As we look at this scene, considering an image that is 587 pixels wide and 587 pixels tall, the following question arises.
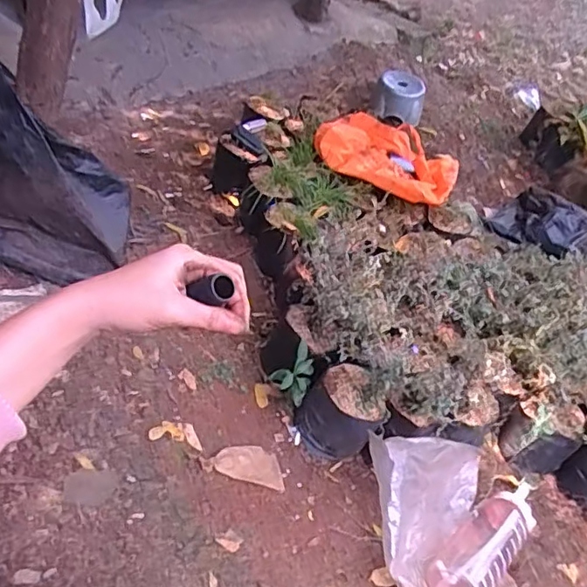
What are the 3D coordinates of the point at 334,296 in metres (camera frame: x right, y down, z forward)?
(0.084, 0.006, 1.214)

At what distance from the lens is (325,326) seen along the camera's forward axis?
124.7 cm

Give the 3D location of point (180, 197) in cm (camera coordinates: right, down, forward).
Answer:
(-31.9, -27.0, 165.2)

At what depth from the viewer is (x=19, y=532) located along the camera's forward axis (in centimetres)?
85.6

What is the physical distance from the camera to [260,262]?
157.0 cm

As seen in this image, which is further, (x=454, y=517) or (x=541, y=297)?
(x=541, y=297)

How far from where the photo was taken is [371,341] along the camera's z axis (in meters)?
1.260

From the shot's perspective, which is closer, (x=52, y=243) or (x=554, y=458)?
(x=52, y=243)

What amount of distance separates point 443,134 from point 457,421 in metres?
1.482

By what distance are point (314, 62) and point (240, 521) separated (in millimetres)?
1993

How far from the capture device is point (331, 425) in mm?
1224

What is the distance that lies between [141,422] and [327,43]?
77.91 inches

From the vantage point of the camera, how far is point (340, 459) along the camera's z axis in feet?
4.080

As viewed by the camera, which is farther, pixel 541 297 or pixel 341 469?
pixel 541 297

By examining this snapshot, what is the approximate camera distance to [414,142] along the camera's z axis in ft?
6.518

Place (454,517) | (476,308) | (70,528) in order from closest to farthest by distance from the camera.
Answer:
1. (70,528)
2. (454,517)
3. (476,308)

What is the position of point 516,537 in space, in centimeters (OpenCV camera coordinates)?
(43.4, 47.5, 113.7)

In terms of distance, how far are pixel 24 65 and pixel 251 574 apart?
0.863m

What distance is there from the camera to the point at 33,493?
0.895 metres

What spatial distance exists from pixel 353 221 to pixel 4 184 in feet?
2.832

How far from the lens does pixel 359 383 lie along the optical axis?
4.001 ft

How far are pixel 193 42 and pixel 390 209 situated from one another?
1.073 meters

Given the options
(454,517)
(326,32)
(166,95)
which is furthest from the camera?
(326,32)
